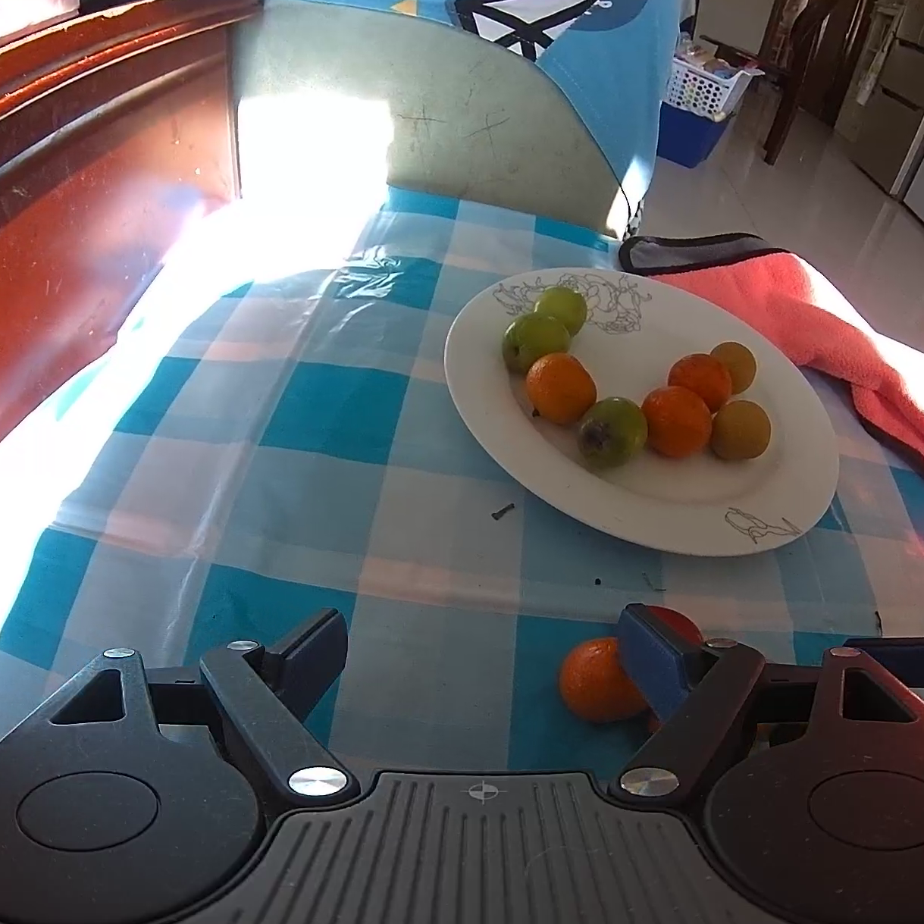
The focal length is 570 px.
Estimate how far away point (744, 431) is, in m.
0.237
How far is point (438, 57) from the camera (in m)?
0.307
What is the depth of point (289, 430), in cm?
23.3
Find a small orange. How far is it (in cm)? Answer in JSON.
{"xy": [562, 393], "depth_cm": 23.4}
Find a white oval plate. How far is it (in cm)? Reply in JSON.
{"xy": [701, 505], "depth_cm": 22.3}
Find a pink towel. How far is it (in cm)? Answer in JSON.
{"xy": [907, 403], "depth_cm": 27.2}
